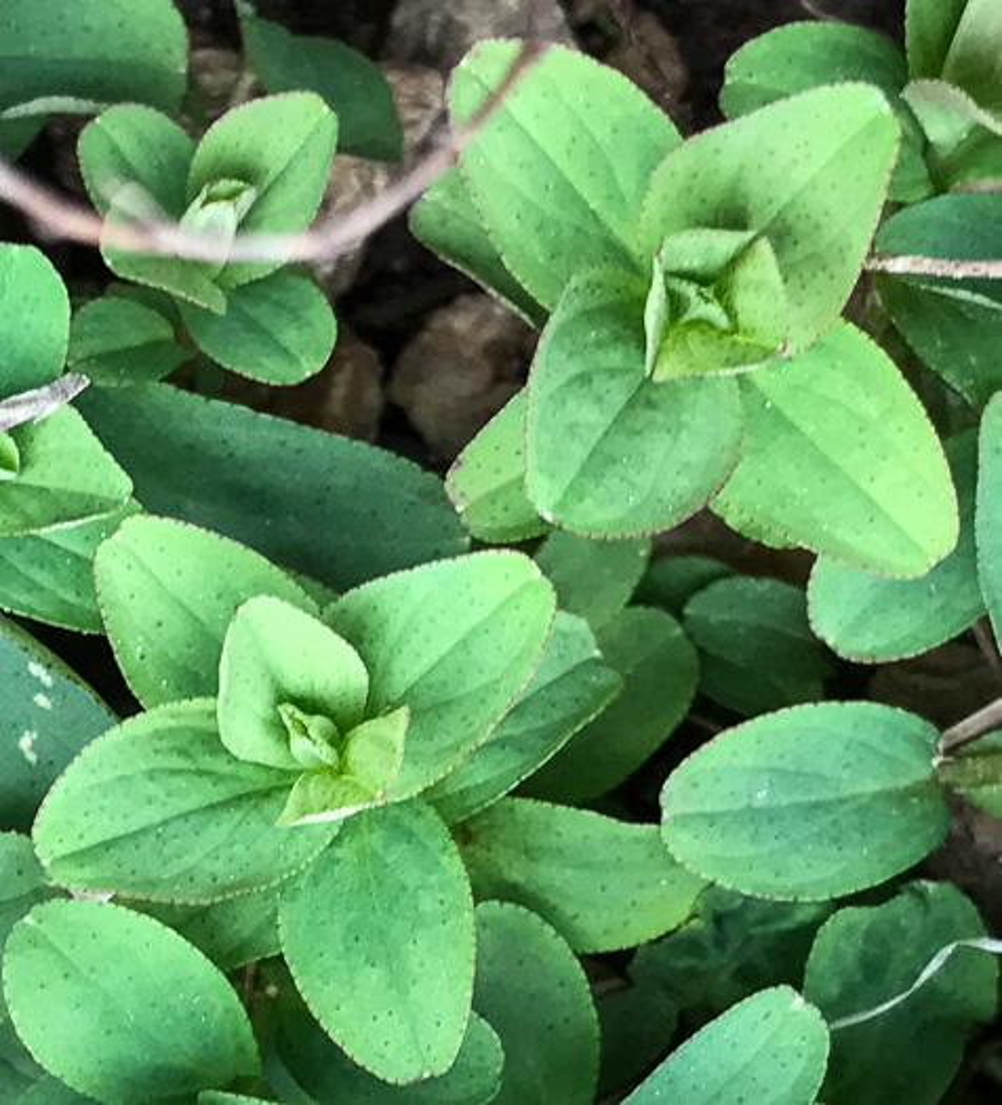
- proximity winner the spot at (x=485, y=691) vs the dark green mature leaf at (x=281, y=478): spot at (x=485, y=691)
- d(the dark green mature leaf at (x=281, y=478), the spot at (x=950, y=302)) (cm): 5.1
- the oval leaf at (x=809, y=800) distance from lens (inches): 5.6
